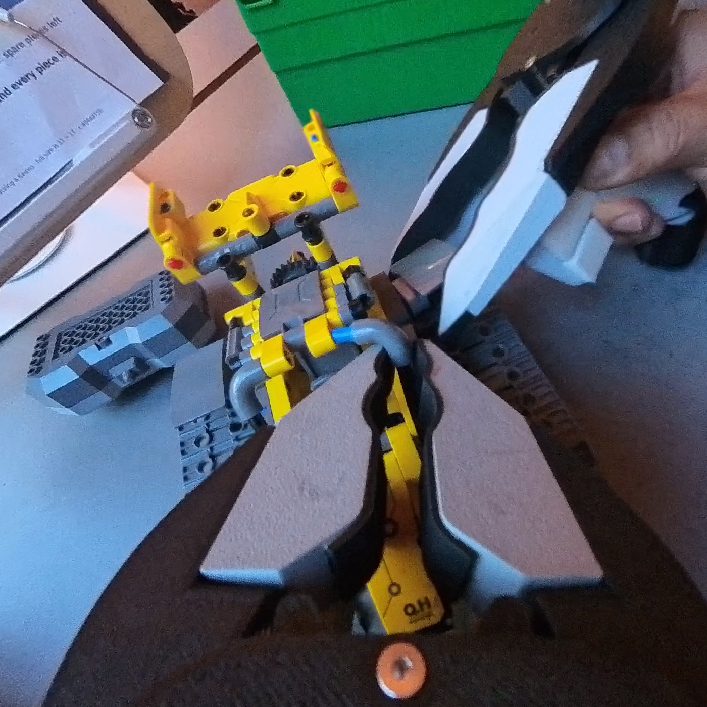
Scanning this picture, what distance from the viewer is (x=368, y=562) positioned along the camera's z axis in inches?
2.89

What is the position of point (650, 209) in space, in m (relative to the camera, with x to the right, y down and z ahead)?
(0.129, -0.061, 0.165)

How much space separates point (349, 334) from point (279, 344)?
26 millimetres

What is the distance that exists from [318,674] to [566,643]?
3.3cm

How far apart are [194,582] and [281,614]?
0.052 feet

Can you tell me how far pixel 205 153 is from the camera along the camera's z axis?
0.42 metres

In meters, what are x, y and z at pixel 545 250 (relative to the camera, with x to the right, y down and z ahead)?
(0.073, -0.037, 0.148)

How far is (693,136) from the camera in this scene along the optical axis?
0.450 feet

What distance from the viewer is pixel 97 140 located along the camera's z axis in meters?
0.30

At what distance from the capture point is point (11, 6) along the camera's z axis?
288 millimetres

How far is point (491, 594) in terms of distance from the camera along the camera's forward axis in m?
0.06

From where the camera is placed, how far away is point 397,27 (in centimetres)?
29.9

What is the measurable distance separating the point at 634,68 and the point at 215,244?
148mm

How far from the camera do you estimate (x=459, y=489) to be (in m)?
0.07

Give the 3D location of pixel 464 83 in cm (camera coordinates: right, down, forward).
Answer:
(9.0, -20.5, 32.3)

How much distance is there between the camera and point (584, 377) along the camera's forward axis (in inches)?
7.54

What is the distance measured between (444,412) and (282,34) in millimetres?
330

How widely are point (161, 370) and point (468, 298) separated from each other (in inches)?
8.55
